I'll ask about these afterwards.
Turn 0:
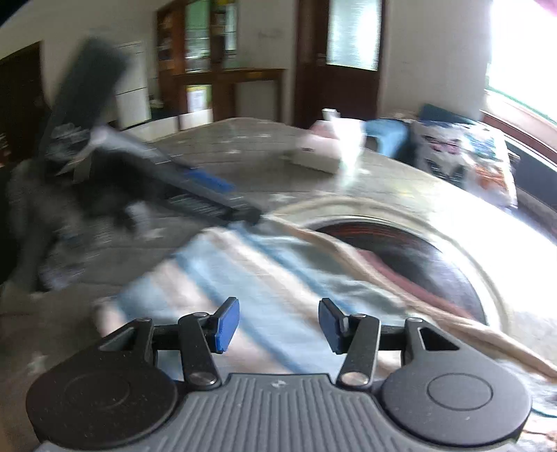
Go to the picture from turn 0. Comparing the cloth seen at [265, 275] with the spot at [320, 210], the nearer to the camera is the cloth seen at [265, 275].
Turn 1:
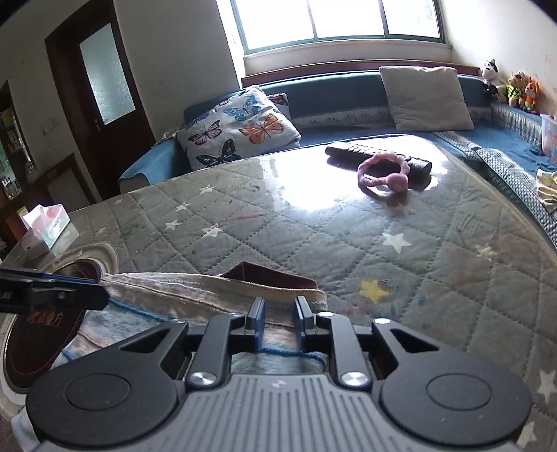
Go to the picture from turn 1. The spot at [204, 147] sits 1.314 meters from the camera.
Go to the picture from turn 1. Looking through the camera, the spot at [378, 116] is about 1.474 meters away.
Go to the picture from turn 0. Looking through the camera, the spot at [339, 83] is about 1.929 meters away.
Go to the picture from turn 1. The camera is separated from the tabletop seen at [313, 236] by 0.243 meters.
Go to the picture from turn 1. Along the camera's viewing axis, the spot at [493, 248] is 0.175 meters out.
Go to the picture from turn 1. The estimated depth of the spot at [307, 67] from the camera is 1.656 meters.
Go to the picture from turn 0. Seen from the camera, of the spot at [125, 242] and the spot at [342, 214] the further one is the spot at [342, 214].
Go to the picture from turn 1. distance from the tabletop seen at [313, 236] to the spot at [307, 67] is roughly 1.953 meters
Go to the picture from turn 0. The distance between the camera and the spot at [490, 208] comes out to 0.348 meters.
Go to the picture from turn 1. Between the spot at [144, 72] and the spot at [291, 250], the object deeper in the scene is the spot at [144, 72].
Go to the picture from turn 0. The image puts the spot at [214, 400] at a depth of 0.048 meters.
